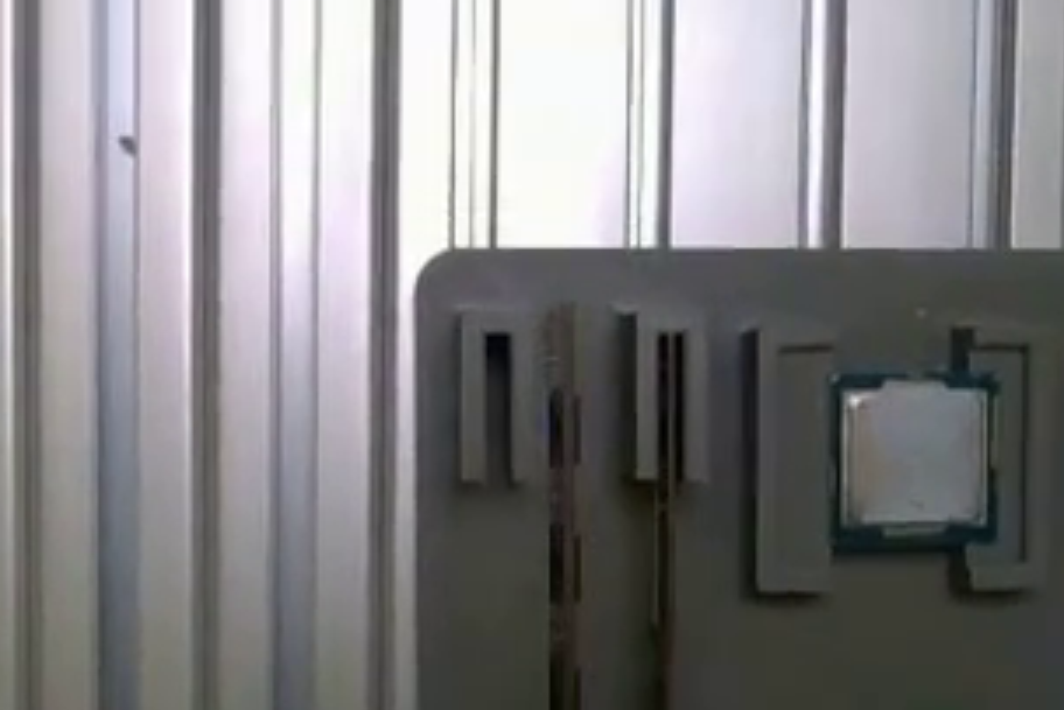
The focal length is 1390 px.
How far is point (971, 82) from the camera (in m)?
0.311
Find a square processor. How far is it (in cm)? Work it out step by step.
Location: (915, 438)
Endpoints: (915, 379), (915, 547)
Span in pixels = 547 - 379 = 168 px
Actual span: about 3.6 cm
Distance from the camera = focal length * actual span / span in pixels = 1390 * 3.6 / 168 = 29.8 cm
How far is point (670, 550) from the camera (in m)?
0.300
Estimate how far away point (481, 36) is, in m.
0.307
